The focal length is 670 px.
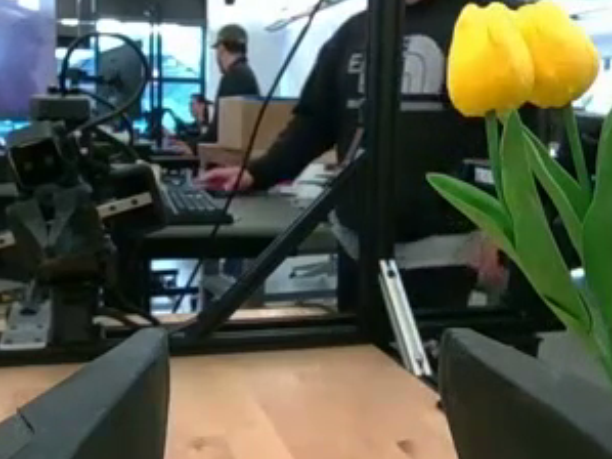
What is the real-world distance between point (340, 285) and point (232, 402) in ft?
0.960

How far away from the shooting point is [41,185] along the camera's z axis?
0.575 m

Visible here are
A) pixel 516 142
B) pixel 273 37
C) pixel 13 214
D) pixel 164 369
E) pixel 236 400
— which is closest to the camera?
pixel 164 369

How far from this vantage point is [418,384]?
726mm

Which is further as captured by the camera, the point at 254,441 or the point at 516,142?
the point at 254,441

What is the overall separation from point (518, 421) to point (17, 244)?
543mm

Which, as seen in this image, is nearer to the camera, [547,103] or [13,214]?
[547,103]

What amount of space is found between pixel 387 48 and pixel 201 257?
64.3 cm

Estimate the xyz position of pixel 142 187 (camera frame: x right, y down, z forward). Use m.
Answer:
(-0.154, -0.039, 0.613)

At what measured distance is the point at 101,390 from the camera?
78 millimetres

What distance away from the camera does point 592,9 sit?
18.163 feet

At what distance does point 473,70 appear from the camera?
285 mm

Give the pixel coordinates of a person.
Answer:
(408,105)

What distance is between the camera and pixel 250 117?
255.3 cm

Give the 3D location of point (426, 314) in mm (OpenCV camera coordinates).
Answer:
(160, 115, 908)

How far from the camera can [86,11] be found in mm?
5157

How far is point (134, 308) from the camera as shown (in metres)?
0.825

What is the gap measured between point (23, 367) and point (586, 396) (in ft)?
2.399
